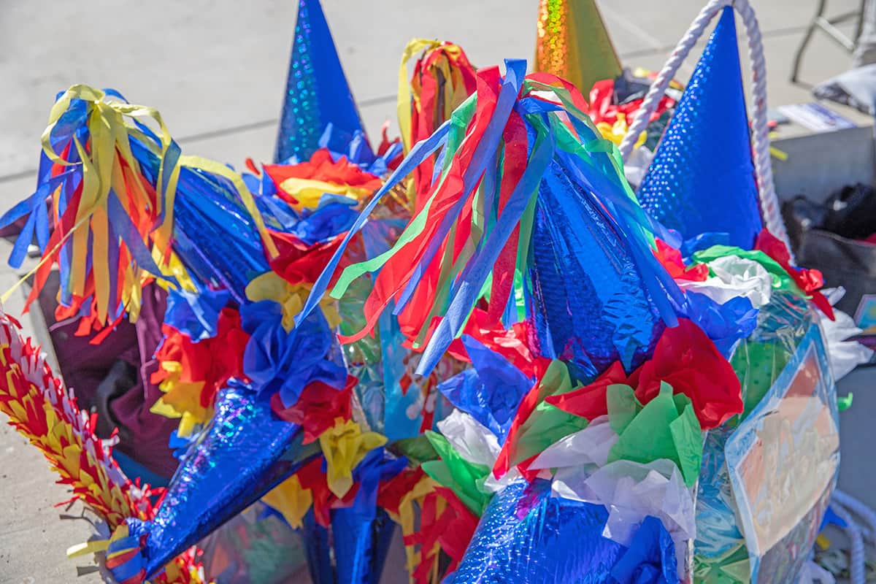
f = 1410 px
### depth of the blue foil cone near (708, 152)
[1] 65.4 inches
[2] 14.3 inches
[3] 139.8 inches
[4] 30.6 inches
1

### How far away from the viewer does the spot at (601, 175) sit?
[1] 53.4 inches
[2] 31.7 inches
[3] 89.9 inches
1

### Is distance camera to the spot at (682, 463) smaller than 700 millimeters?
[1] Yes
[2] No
2

